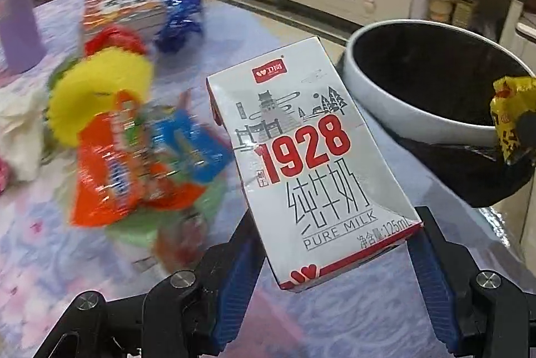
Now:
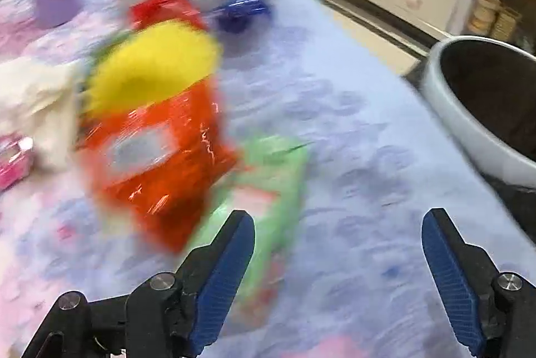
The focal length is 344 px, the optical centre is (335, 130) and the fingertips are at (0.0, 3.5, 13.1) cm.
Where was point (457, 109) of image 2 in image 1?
[373, 85]
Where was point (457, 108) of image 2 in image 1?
[373, 84]
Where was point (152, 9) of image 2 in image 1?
[102, 41]
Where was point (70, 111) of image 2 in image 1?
[36, 131]
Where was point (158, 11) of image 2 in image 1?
[106, 42]
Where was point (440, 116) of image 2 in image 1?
[356, 95]
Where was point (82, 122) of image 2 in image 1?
[47, 140]
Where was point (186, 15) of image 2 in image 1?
[128, 42]
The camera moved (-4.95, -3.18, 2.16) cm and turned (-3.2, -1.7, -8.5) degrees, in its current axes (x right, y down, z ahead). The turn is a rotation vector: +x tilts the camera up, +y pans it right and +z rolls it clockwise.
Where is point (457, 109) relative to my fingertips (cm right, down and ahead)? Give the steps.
Same point in image 1: (373, 85)
Lens distortion: too large to triangulate
Estimated depth ≈ 24.5 cm
Right of the camera ≈ 9.2 cm
Down from the camera ≈ -1.5 cm
Offset = (right, down, depth) − fingertips = (9.2, -1.5, 24.5) − (0.0, 3.5, 13.1) = (9.2, -5.0, 11.4) cm
Between the fingers? no
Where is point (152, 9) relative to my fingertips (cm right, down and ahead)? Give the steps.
Same point in image 1: (102, 41)
Lens distortion: too large to triangulate
Estimated depth ≈ 25.5 cm
Right of the camera ≈ -15.9 cm
Down from the camera ≈ -10.5 cm
Offset = (right, down, depth) − fingertips = (-15.9, -10.5, 25.5) − (0.0, 3.5, 13.1) = (-15.9, -14.0, 12.4) cm
Between the fingers? no
